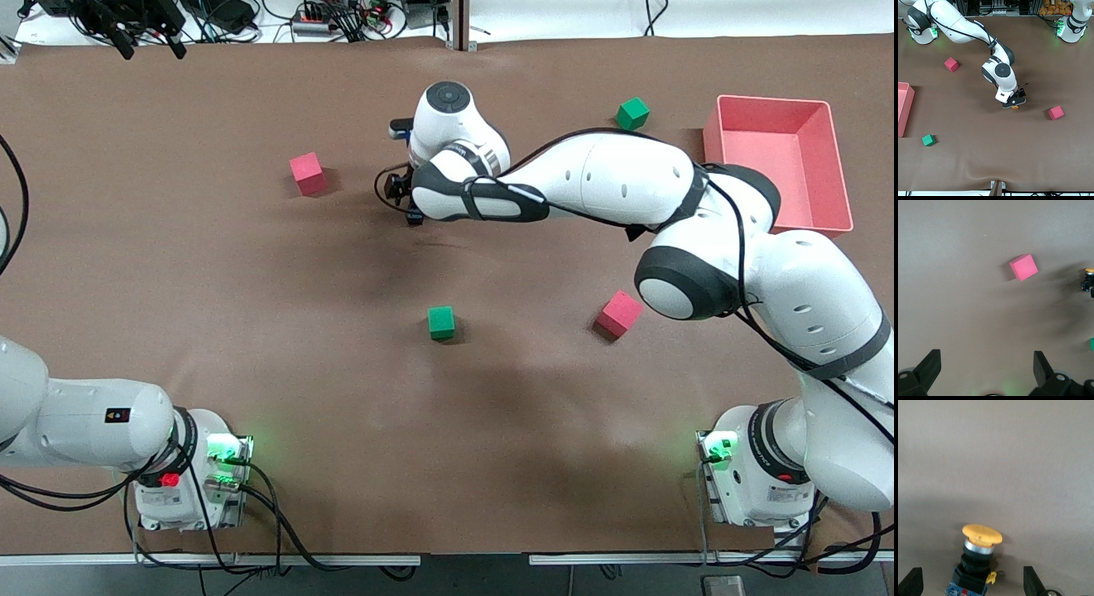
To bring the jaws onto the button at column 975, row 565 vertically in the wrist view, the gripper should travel 0.6 cm up.
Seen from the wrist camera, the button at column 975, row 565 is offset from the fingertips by 0.3 cm right.
